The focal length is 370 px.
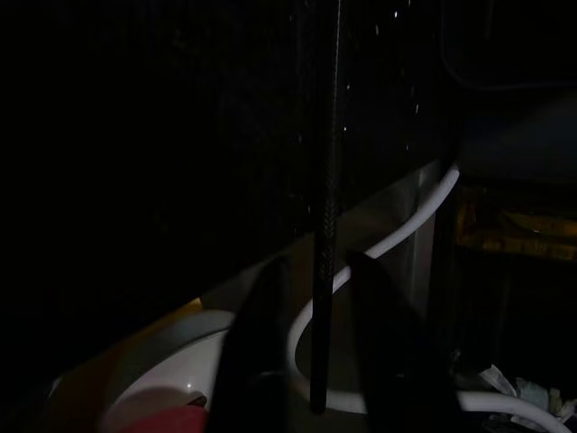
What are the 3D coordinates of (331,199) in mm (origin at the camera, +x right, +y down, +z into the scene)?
(12, -3, 102)

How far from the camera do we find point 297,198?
11.2cm

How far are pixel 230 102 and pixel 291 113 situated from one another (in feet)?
0.06

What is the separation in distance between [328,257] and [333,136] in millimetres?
33

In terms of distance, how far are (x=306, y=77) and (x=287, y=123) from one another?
0.01m

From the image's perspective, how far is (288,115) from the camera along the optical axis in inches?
4.25

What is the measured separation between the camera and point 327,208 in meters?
0.10

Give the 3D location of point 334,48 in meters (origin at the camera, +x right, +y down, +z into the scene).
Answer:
(0.013, -0.044, 0.098)

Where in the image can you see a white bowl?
(171, 360)

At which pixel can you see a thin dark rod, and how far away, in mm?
(322,226), 101 mm

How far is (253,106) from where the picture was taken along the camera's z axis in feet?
0.35

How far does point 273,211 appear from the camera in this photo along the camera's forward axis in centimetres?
11.1

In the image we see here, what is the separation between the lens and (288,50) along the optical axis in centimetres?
11.3

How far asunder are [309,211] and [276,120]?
28mm

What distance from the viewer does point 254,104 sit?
4.24 inches

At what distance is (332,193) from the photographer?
10.2cm
